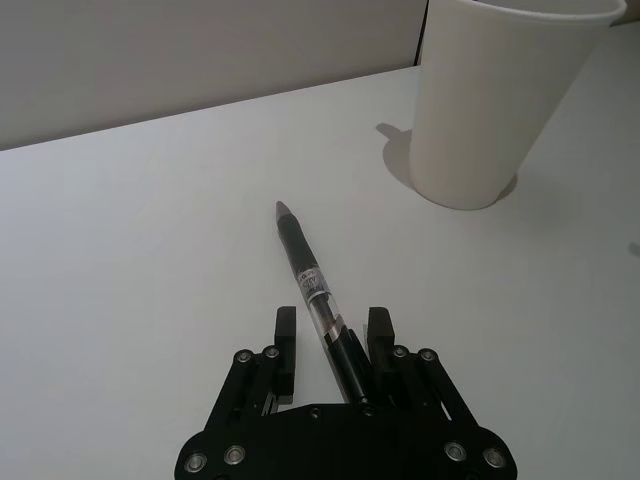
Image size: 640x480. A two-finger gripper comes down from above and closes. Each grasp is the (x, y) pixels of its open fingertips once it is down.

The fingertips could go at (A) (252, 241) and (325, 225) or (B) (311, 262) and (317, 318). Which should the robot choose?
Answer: A

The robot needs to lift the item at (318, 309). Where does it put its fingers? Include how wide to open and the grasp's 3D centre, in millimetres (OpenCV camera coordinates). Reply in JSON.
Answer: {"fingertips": [[278, 270], [324, 257]], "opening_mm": 26, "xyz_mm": [-9, 11, 203]}

